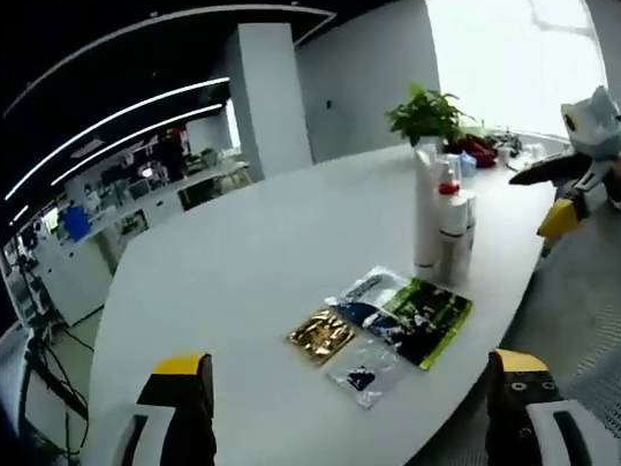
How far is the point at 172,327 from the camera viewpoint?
0.33 meters

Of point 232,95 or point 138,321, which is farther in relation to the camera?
point 232,95

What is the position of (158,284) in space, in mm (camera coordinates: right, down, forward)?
(-350, 106, 468)

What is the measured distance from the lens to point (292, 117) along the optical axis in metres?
2.80

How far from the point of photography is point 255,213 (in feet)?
2.42

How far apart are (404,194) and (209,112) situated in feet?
18.35

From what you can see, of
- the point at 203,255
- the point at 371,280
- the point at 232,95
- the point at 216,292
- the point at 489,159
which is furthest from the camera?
the point at 232,95

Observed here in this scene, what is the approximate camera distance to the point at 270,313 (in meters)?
0.32

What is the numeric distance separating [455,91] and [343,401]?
101.41 inches

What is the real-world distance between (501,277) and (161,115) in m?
5.96

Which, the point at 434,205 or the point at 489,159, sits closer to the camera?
the point at 434,205

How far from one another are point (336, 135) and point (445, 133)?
251.3 cm

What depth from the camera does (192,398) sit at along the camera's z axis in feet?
0.22

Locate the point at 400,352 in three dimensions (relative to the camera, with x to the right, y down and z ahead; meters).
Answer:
(0.091, 0.123, 0.218)

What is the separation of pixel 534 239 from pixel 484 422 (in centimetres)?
38.0

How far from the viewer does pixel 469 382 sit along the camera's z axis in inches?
6.35

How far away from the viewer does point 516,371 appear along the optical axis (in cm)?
5.6

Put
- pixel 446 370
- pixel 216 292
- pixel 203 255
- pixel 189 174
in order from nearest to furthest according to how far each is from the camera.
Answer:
pixel 446 370
pixel 216 292
pixel 203 255
pixel 189 174

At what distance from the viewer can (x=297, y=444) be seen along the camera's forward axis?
0.500 ft

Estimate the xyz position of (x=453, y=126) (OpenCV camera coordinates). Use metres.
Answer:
(0.616, -0.495, 0.881)

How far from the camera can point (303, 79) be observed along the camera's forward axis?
10.616 ft

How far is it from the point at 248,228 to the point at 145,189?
12.979ft

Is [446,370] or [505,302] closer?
[446,370]
